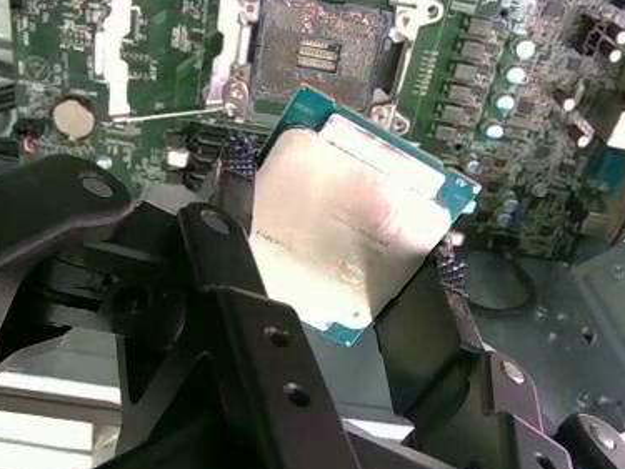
does point [105, 321] sit closer to the lens than point [354, 122] does -> yes
Compare the depth of point [520, 54] and point [510, 371]. Which is farther? -> point [520, 54]
Report the depth value at point [600, 388]. Answer in cm. Digits only. -> 27.4
What is the depth value of point [90, 181]? Answer in cm. Digits only. -> 10.4
Check whether the distance from the camera to point [462, 411] exceeds 20 cm. -> no
Measure the straight-line distance from point [520, 54] to point [354, 122]. Answer in cm. Digits only. -> 19.9
Can you estimate how far point [105, 321] is from point [510, 371]? Answer in cm. Digits only. -> 7.2
